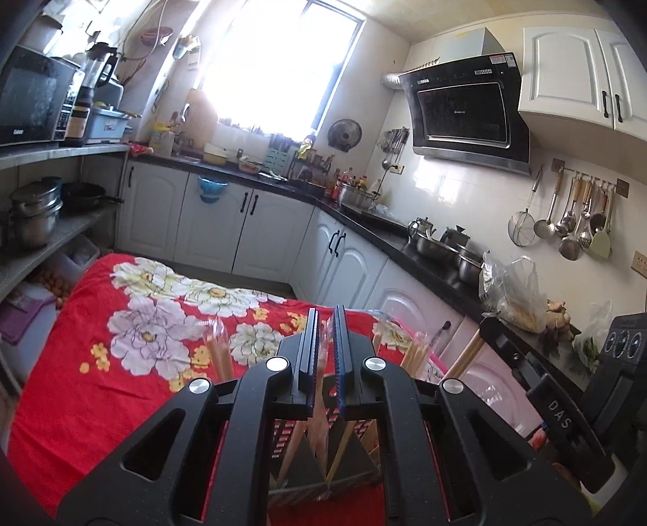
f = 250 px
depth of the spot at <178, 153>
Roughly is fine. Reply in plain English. Somewhere near 149 cm.
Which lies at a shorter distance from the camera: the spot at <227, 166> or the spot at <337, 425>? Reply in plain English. The spot at <337, 425> is nearer.
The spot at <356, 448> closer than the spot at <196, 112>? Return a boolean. True
